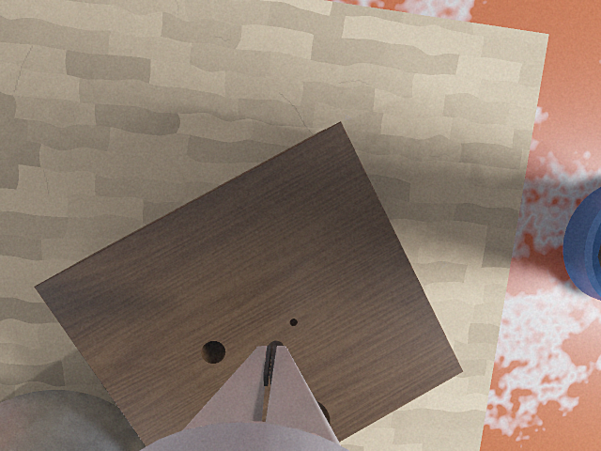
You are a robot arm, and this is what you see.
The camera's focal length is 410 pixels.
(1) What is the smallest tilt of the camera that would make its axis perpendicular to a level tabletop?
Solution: 11 deg.
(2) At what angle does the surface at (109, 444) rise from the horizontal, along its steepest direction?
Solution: 76 deg.
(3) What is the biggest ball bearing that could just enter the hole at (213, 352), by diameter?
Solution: 12 mm.
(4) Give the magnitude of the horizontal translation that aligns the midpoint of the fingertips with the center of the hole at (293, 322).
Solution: 13 mm.
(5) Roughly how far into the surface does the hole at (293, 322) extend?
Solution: 5 mm.
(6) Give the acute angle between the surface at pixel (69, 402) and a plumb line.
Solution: 16 deg.
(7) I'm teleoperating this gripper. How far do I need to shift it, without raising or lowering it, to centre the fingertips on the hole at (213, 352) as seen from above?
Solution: 32 mm.
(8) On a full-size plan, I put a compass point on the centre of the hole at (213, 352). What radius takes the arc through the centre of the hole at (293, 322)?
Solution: 43 mm.
